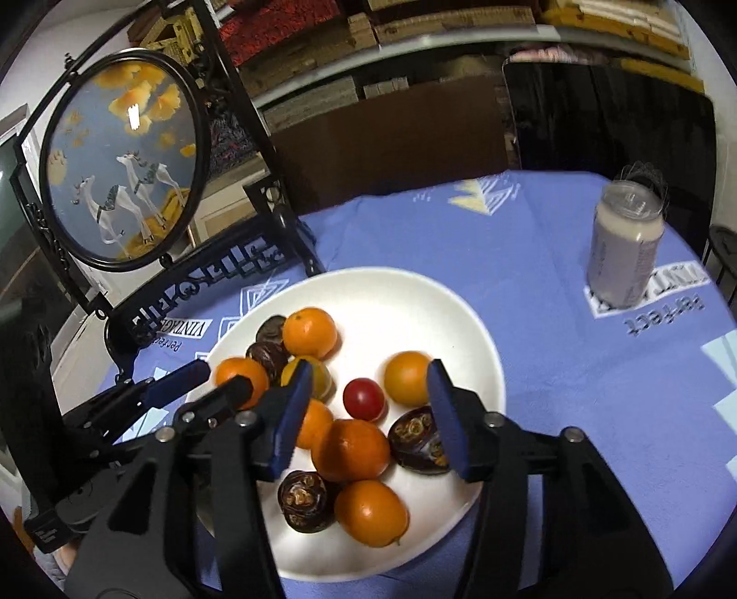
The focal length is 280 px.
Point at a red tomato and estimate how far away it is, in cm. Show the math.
Location: (363, 398)
Opposite edges: (343, 393), (388, 406)
Apparent size = sqrt((388 - 343)^2 + (406 - 393)^2) = 47 px
Physical size ≈ 3.0 cm
Distance = focal length * physical size / apparent size = 280 * 3.0 / 47 = 17.9 cm
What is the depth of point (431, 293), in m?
0.216
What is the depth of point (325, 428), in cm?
14.4
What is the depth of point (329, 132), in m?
0.892
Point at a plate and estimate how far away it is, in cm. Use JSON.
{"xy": [460, 322], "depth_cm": 18.9}
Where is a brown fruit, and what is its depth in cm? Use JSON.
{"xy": [417, 437], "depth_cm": 14.0}
